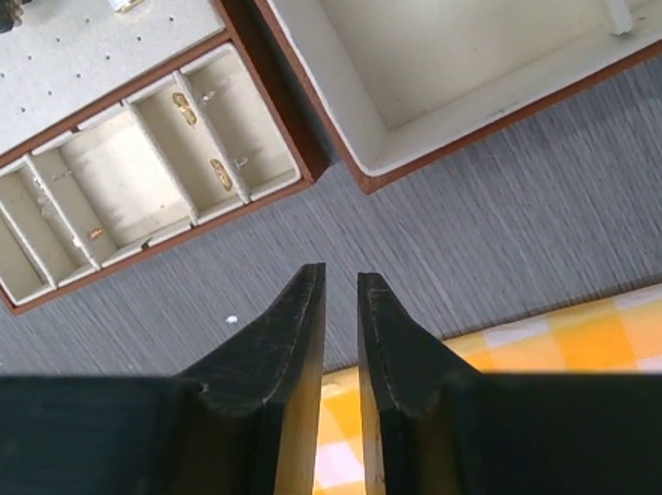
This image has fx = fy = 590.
Input: what is distance of pixel x=257, y=102 to the camera
Output: ~222 millimetres.
Input: Please compute the straight-line distance between pixel x=257, y=102 and pixel x=75, y=191.
Output: ~93 millimetres.
Input: If I'm looking through this camera, how far away is the wooden box at pixel x=467, y=20?
Output: ~197 millimetres.
Input: I want to know how far pixel x=188, y=48 is from the camera.
Output: ~205 millimetres.
Input: how far pixel x=186, y=320 from the wooden box at pixel x=467, y=20
Output: ~179 millimetres.
